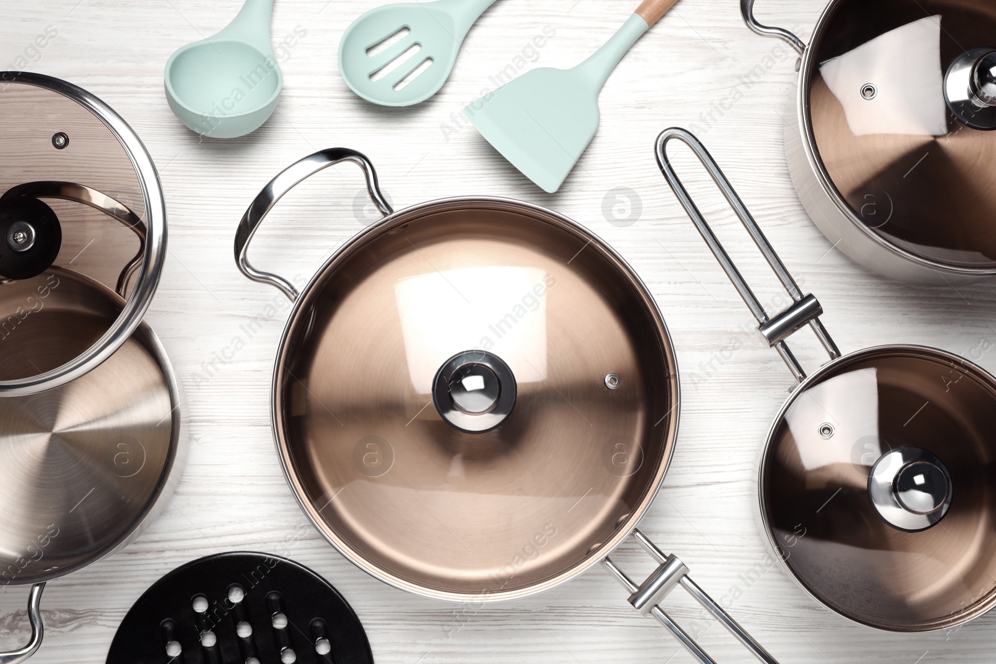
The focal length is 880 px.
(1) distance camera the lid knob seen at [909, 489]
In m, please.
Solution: I'd say 0.521 m.
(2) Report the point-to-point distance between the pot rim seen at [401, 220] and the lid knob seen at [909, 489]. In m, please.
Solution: My estimate is 0.344 m.
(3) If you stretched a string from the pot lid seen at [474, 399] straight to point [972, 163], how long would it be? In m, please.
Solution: Approximately 0.352 m.
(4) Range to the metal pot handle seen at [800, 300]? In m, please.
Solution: Around 0.525 m.
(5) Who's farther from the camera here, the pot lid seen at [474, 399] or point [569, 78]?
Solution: Point [569, 78] is further.
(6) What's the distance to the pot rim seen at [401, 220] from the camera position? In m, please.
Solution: Somewhere near 0.536 m.
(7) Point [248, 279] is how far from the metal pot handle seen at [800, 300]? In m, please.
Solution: 0.361 m
